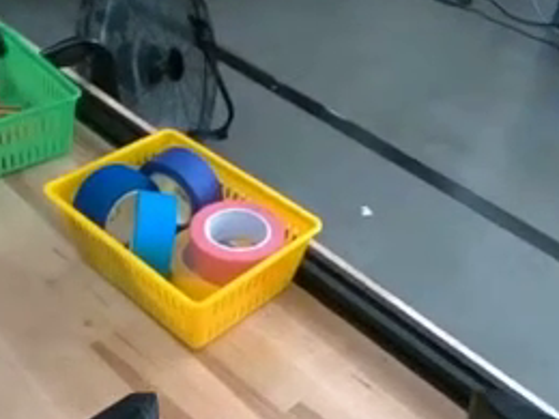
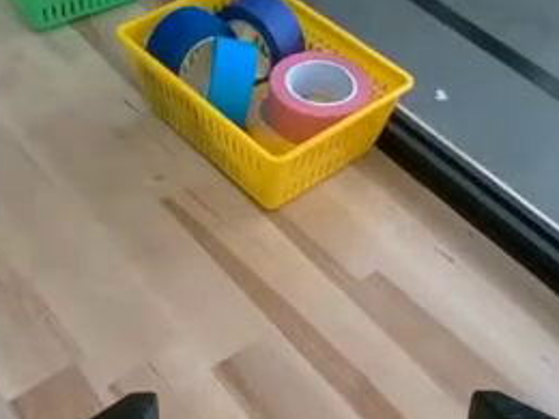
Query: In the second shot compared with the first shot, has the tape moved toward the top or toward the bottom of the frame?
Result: toward the top
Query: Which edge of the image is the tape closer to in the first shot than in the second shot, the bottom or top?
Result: bottom
